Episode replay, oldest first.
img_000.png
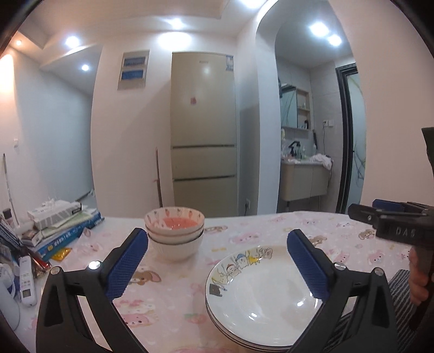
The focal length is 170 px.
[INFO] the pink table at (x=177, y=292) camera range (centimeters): 22.4
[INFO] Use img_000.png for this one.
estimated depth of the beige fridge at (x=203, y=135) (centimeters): 121.6
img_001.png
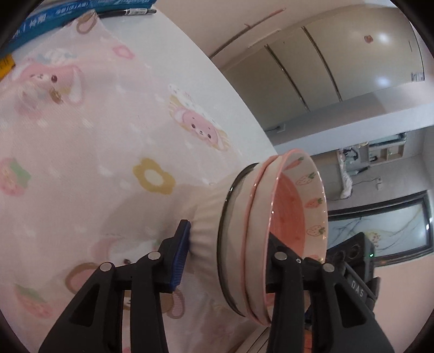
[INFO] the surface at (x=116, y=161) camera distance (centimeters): 10.0
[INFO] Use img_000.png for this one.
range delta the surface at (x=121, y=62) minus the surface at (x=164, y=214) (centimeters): 92.0
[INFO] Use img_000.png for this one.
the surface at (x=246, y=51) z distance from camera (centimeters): 139.3
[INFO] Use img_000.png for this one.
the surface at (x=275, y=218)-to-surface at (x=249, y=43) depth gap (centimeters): 77.0
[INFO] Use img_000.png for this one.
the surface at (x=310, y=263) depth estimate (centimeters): 7.1
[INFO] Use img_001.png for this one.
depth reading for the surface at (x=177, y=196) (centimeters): 13.2
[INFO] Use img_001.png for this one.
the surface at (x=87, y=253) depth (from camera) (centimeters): 7.3
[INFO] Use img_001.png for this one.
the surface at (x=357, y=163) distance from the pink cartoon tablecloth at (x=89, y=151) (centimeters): 238.8
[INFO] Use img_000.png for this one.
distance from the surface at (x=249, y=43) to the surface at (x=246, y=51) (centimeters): 11.3
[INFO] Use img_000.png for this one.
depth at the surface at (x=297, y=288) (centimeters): 21.0
